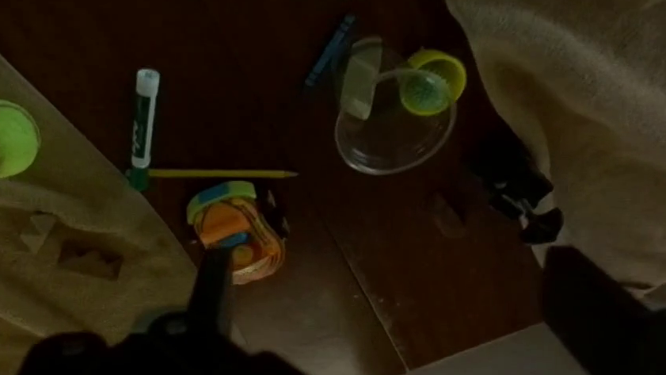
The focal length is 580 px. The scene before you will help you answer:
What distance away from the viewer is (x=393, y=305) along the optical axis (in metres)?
0.787

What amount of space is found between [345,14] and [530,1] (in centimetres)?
15.9

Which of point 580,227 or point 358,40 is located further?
point 580,227

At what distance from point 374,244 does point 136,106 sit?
0.333 m

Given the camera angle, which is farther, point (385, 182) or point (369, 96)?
point (385, 182)

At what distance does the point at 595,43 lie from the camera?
0.558 metres

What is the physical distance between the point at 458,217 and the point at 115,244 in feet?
1.237

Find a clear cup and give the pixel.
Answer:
[394, 138]

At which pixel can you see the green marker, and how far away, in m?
(144, 119), 0.493 m

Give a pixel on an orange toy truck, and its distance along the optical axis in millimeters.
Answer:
[237, 228], 554 millimeters

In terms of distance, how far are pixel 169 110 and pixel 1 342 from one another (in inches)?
14.44

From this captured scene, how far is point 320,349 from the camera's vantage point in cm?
81.5

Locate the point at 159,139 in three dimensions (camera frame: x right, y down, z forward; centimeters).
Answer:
(-16.3, -4.5, 53.2)

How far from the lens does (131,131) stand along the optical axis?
51.9 centimetres

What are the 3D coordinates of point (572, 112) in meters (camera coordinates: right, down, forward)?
(0.238, -0.075, 0.607)

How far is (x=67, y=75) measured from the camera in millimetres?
470

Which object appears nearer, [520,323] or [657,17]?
[657,17]

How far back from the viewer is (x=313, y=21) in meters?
0.496

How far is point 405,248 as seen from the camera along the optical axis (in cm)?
71.6

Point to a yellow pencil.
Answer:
(220, 173)

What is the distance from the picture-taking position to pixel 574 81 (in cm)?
56.9
